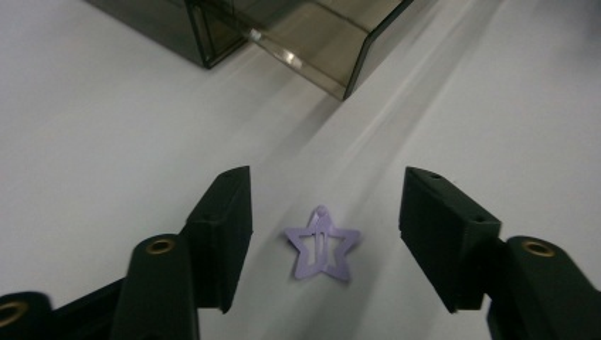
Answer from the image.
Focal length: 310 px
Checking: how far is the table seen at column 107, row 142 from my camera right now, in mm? ~145 mm
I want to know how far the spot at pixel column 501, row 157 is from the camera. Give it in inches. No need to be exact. ~6 in
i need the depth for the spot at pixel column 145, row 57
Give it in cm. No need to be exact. ~18 cm
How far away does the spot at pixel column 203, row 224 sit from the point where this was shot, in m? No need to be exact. ~0.06 m
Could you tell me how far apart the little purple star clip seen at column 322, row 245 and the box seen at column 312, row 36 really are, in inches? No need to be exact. ~3 in
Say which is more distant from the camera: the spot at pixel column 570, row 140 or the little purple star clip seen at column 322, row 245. the spot at pixel column 570, row 140
